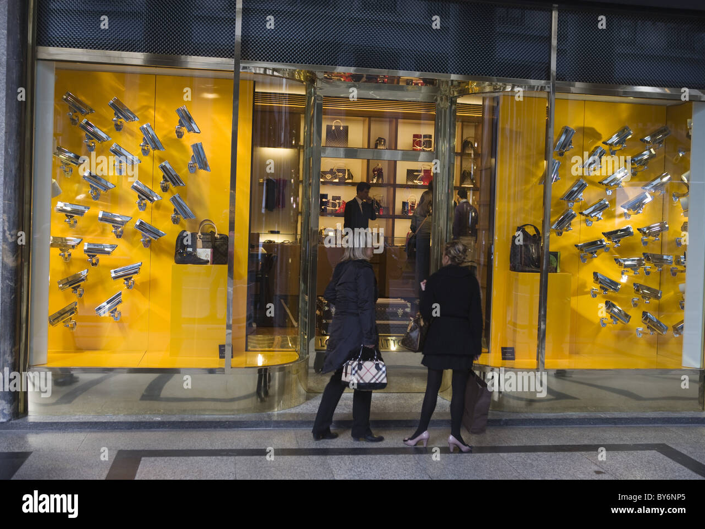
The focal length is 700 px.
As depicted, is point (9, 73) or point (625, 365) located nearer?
point (9, 73)

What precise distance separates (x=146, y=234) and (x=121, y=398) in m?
1.32

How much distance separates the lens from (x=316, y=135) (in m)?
6.18

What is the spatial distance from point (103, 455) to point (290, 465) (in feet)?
3.99

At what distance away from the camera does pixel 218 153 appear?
5631 mm

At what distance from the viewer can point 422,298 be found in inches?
190

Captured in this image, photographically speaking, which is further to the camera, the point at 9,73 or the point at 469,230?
the point at 469,230

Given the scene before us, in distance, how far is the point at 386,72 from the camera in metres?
5.62

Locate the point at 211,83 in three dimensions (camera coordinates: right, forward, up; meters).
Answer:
(-1.13, 5.59, 1.45)

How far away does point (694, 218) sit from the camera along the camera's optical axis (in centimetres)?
619

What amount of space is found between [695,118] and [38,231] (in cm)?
556

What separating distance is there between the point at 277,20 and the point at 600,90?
9.12 feet

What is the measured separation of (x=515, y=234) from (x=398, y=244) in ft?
3.47

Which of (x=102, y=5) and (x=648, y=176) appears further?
(x=648, y=176)

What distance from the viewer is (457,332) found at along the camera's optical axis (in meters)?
4.75

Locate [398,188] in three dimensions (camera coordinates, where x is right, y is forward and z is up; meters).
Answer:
(0.43, 6.40, 0.70)

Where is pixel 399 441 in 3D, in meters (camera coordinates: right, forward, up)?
(0.34, 5.09, -1.28)

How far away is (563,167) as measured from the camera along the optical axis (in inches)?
241

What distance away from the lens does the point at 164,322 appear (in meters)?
5.73

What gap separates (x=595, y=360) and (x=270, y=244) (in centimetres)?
300

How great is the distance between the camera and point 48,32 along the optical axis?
522 cm
